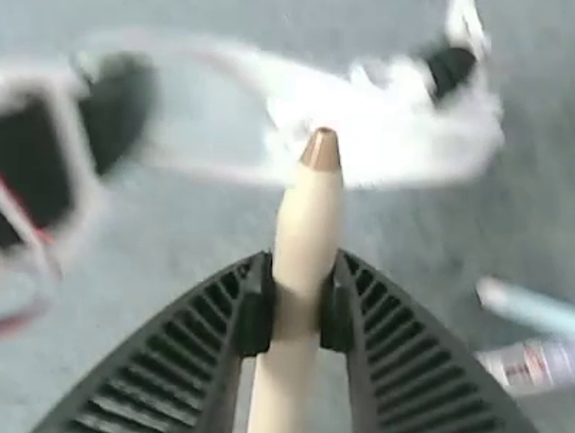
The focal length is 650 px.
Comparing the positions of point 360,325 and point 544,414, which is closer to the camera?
point 360,325

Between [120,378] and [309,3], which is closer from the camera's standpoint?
[120,378]

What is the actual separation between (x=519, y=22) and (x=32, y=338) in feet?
1.18

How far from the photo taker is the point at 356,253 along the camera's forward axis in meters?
0.36

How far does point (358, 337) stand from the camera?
0.366ft

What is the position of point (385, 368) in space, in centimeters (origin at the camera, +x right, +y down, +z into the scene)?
(1.5, 2.4, 10.2)

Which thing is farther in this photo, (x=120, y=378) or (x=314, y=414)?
(x=314, y=414)

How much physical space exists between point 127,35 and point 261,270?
0.41 m

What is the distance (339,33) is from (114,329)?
232mm

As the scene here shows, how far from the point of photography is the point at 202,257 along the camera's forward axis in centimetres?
40.0

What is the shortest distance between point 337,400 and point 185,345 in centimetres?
24.7

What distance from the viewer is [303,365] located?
0.451ft

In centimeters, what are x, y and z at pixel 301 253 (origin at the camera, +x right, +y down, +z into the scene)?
(0.3, 0.7, 12.3)

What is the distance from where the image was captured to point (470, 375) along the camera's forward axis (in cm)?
9.8

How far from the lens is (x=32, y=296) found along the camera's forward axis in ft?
1.48

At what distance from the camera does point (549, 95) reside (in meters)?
0.34

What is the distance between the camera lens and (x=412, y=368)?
0.10m

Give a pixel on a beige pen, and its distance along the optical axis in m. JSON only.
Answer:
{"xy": [301, 211], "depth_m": 0.120}
